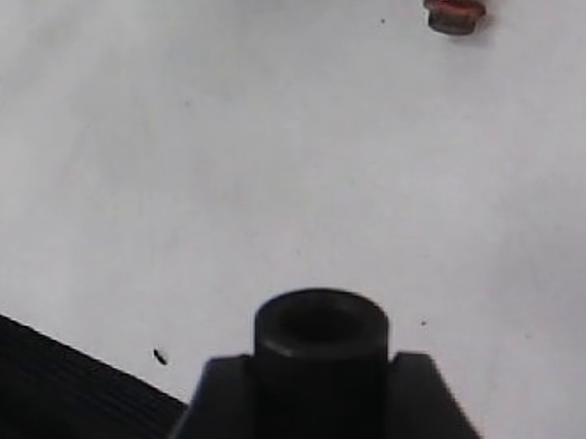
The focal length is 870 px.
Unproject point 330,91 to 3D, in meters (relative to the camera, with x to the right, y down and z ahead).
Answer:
(0.014, -0.047, 0.320)

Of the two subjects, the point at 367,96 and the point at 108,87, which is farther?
the point at 108,87

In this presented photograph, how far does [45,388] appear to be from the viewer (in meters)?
0.40

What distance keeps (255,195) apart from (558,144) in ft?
0.39

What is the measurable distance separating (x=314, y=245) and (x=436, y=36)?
0.288 feet

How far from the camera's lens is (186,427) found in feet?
0.32

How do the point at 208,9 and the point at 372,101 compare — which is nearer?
the point at 372,101

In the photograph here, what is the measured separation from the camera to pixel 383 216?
1.008 ft

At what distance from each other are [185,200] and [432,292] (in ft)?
0.38

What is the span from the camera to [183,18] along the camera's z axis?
35.9cm

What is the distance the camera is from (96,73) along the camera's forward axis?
1.268 ft

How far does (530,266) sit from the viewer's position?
27.8 cm

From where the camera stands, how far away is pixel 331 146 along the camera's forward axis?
0.32 m

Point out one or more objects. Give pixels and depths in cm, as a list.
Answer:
- black sleeve [323,376]: 10.0 cm

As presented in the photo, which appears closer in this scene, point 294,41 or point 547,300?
point 547,300

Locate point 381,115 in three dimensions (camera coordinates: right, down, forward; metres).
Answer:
(0.032, -0.037, 0.307)

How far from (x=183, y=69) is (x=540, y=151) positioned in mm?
155

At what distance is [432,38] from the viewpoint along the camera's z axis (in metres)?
0.30
